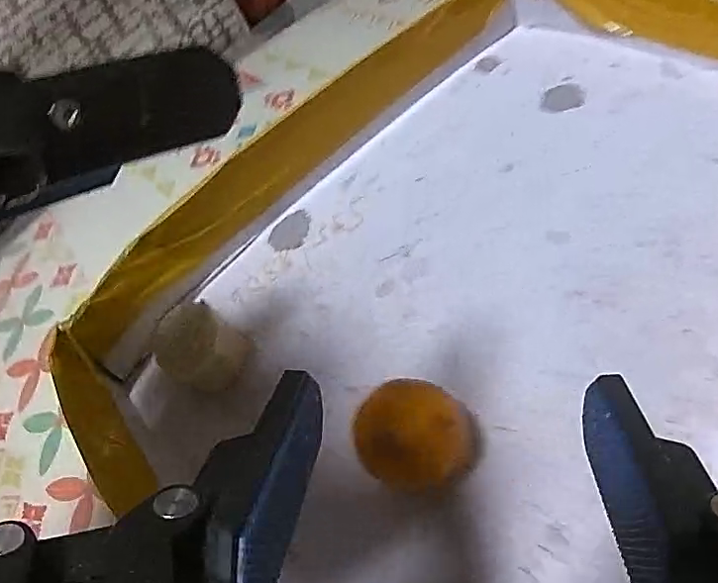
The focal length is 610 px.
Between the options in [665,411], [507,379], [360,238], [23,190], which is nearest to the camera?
[23,190]

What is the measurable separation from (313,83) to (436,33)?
0.100 metres

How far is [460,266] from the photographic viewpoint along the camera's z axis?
234 millimetres

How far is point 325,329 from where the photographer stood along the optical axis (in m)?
0.237

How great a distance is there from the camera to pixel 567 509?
16.2 cm

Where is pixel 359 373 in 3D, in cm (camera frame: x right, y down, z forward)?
(0.0, 3.0, 21.9)

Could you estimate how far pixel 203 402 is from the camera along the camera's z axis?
0.768ft

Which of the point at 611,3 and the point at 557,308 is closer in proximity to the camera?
the point at 557,308

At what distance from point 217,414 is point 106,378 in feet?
0.189

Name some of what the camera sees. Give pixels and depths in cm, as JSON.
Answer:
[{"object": "white tray", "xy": [656, 238], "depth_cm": 20.9}]

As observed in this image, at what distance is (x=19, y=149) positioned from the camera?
0.078 meters

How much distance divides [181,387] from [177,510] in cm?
16.8

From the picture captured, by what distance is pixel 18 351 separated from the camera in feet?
0.997

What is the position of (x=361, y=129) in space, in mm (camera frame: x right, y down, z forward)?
(1, -81, 299)

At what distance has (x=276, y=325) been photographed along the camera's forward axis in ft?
0.810

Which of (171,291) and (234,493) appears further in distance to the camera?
(171,291)

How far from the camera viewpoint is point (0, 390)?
290 mm

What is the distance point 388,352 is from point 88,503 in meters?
0.142
